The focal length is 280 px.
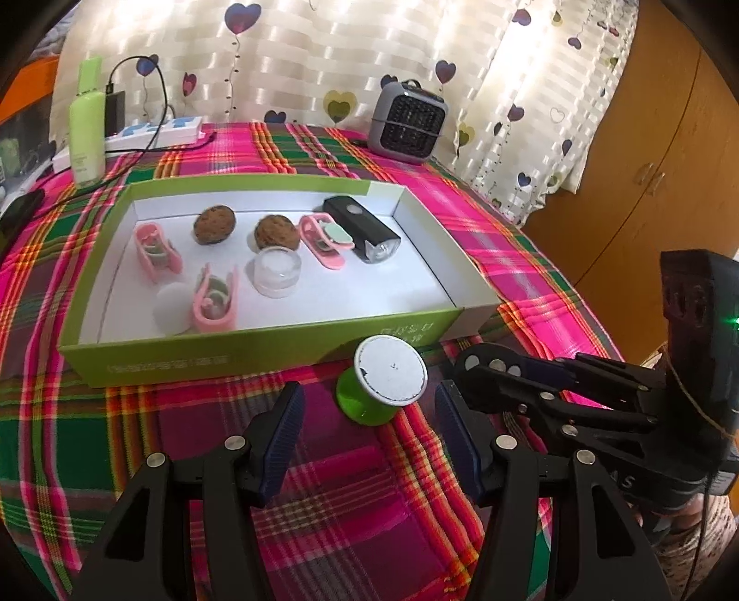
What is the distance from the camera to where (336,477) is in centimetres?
10.9

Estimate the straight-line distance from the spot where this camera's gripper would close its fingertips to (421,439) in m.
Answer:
0.039

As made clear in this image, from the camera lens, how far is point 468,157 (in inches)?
25.76

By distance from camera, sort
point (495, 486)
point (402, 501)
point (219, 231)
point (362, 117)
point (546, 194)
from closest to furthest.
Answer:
1. point (495, 486)
2. point (402, 501)
3. point (219, 231)
4. point (362, 117)
5. point (546, 194)

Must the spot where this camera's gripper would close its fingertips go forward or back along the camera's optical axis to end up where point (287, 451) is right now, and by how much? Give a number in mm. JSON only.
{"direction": "back", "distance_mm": 44}

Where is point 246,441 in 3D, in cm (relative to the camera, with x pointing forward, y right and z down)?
(7.5, -3.8, 3.9)

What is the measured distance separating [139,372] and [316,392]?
8.6 cm

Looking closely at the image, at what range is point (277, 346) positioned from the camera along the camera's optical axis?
115mm

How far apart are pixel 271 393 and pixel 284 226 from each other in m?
0.102

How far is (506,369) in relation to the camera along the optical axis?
158 mm

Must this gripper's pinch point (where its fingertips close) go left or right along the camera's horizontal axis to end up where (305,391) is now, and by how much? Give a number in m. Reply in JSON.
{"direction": "left", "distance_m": 0.030}

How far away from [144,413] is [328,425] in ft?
0.292

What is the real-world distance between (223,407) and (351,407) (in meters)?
0.060

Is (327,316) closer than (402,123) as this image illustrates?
Yes

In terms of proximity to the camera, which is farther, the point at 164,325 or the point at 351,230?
the point at 351,230

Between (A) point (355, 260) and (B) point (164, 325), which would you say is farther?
(A) point (355, 260)

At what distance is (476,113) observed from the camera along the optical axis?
1.812ft

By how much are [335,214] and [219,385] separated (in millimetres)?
150

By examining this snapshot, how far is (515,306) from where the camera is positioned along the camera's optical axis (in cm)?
23.5

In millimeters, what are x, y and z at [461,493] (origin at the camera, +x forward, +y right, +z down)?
(118, 46, 90)

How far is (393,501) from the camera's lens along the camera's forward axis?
108 millimetres

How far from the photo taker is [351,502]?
4.06 inches

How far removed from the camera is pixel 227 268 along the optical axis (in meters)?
0.163

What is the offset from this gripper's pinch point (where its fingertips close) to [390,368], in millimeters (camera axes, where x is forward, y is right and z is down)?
(-13, 9, -12)

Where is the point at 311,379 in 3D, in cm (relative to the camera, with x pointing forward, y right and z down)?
(13.7, -2.9, 3.2)

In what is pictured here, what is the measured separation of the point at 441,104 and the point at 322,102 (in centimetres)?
25.3

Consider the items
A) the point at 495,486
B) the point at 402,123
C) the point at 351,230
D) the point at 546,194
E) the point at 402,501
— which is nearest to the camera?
the point at 495,486
